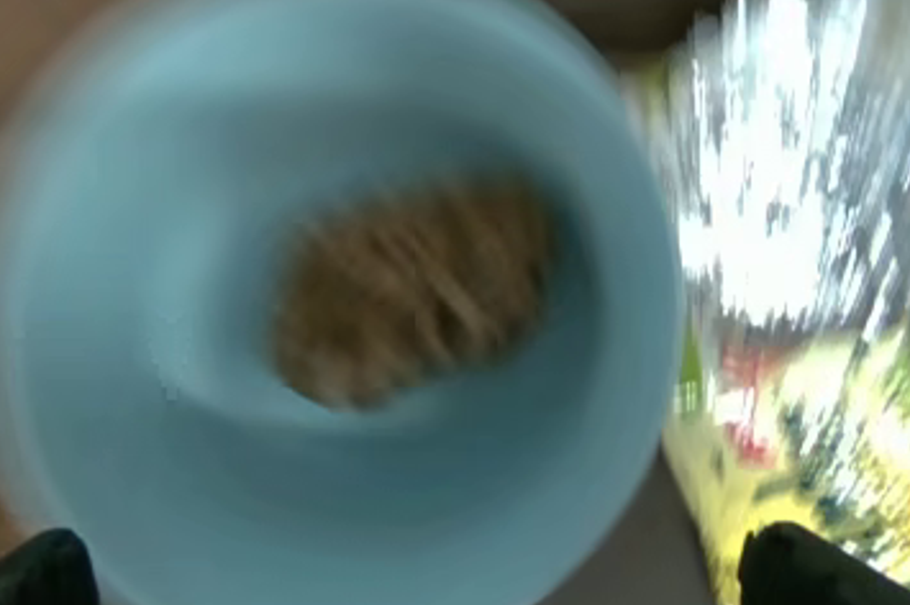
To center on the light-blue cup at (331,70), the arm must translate left.
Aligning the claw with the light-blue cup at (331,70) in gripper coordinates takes 1.7 centimeters to the left and 3.6 centimeters up.
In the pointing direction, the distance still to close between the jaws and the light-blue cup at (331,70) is 9.6 centimeters.
